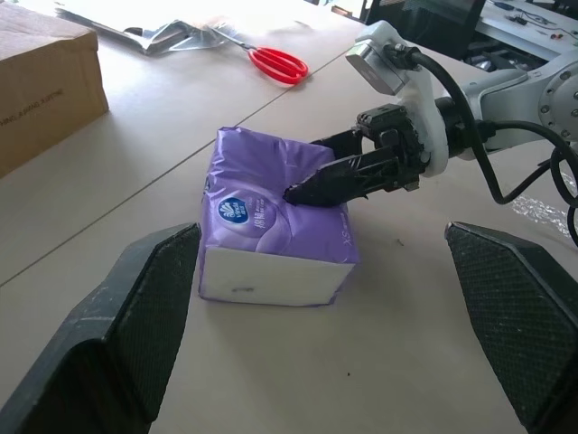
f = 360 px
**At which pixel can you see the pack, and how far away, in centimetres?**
(272, 218), 22.2 cm

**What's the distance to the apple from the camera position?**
Not found.

